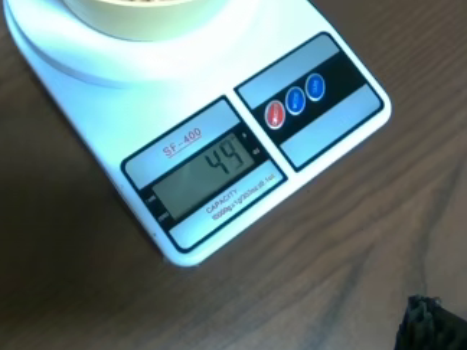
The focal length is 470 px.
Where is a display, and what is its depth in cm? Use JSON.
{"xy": [222, 162], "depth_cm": 23.9}
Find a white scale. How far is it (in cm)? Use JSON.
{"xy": [215, 114], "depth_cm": 24.4}
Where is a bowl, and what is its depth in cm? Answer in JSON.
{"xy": [129, 20], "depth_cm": 20.9}
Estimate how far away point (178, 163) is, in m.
0.236
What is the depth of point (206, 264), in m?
0.238
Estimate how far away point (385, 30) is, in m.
0.293
